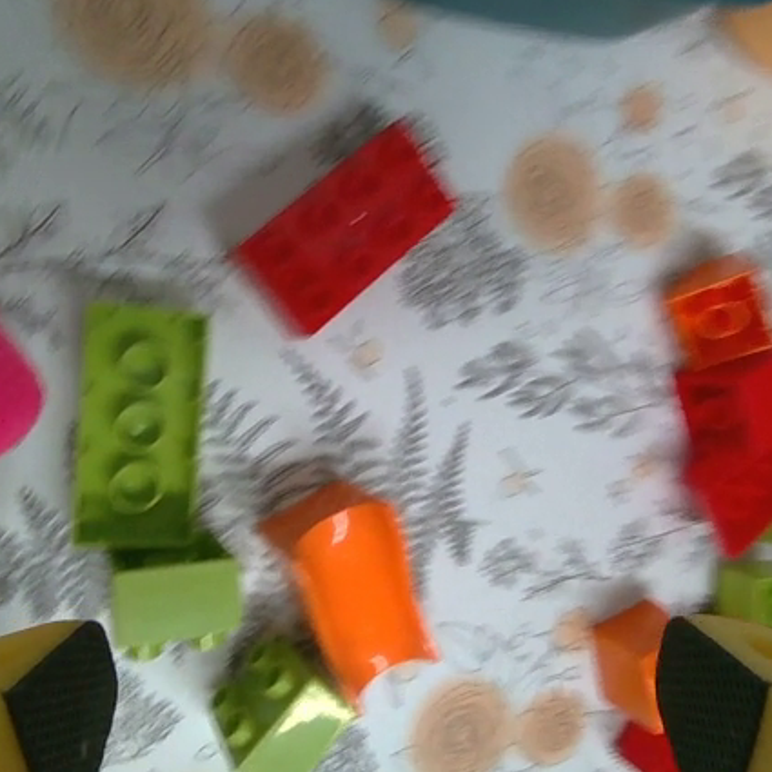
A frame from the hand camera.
Would the long green brick at pixel [138, 424] have to shift to the right or to the left to be centred horizontally in the shot?
=> right
Which way along the image's horizontal axis does the long green brick at pixel [138, 424] need to go to meet the orange brick at pixel [362, 591]? Reply with left or right.
=> right
Does the red brick at pixel [344, 227] exceed the width that fits between gripper fingers opened to 2 cm?
=> yes
